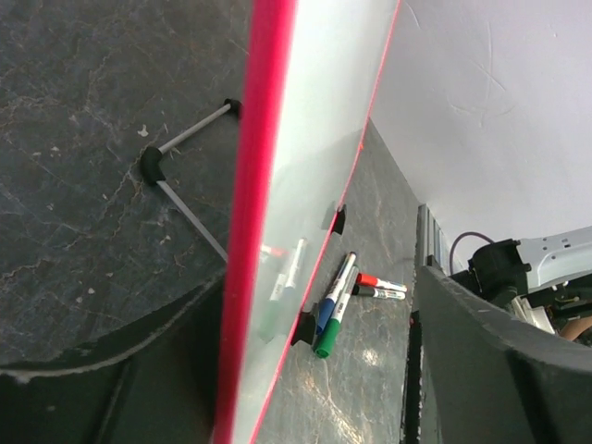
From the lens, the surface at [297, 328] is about 11.3 inches away.
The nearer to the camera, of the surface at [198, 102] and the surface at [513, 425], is the surface at [513, 425].
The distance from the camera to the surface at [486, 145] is 32.0 inches.
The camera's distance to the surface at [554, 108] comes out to 29.2 inches.
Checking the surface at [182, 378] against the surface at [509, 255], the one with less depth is the surface at [182, 378].
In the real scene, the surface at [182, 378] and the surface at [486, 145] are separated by 33.8 inches, point to point.
